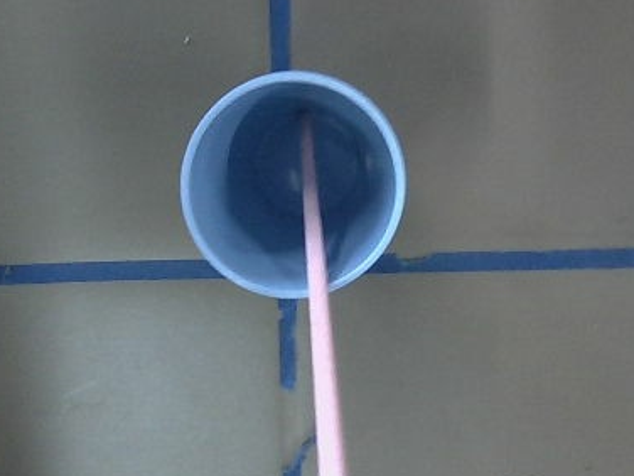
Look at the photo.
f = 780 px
The scene depth at the point at (376, 380) is 39.7 cm.
Seen from the camera, the point at (253, 470) lies at a depth of 40.9 cm.
From the viewpoint of this photo, the point at (623, 46) is 36.0 cm away.
In camera coordinates, the point at (607, 53) has a depth of 36.1 cm.
The scene depth at the point at (144, 355) is 40.1 cm.
In the real scene, the point at (376, 380) and the point at (144, 355) are separated by 11.9 cm, point to point.
